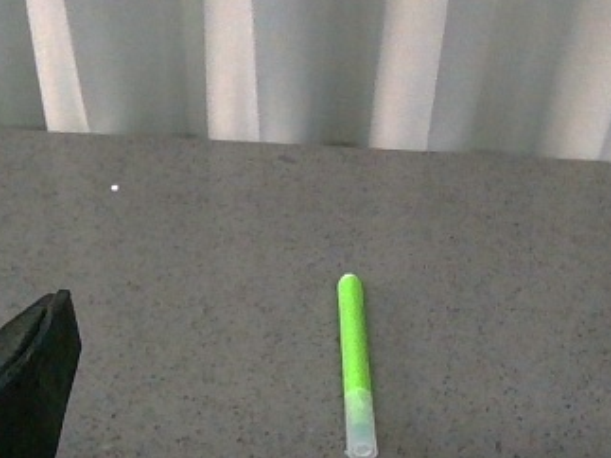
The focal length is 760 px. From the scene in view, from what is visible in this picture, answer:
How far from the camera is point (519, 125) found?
0.703m

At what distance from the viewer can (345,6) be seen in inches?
24.64

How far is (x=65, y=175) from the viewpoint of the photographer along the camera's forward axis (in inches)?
24.23

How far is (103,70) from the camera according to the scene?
2.120 feet

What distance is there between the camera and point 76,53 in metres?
0.621

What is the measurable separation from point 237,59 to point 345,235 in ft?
0.581

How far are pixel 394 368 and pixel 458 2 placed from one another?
0.296 metres

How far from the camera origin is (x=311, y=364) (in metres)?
0.460

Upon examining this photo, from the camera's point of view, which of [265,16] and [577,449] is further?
[265,16]

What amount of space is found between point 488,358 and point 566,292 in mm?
94

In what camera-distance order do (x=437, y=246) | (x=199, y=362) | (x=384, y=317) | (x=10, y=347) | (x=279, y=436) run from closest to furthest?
1. (x=10, y=347)
2. (x=279, y=436)
3. (x=199, y=362)
4. (x=384, y=317)
5. (x=437, y=246)

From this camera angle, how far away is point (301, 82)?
64.7cm

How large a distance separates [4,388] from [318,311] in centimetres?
42.0

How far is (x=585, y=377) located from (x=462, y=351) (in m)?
0.074

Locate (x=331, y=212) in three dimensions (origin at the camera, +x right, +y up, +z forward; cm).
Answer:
(2.1, 1.3, 58.8)

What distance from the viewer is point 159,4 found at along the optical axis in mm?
631

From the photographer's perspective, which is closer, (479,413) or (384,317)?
(479,413)

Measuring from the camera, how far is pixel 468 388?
1.474 feet

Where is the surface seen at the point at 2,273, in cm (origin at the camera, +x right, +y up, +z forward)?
(-20.5, -3.0, 51.5)

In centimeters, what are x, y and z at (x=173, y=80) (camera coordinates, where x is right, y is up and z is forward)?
(-12.0, 13.5, 67.6)

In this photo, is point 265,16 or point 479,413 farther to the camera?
point 265,16

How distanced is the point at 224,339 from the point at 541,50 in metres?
0.388

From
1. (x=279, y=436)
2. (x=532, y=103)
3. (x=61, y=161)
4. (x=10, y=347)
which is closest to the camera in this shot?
(x=10, y=347)
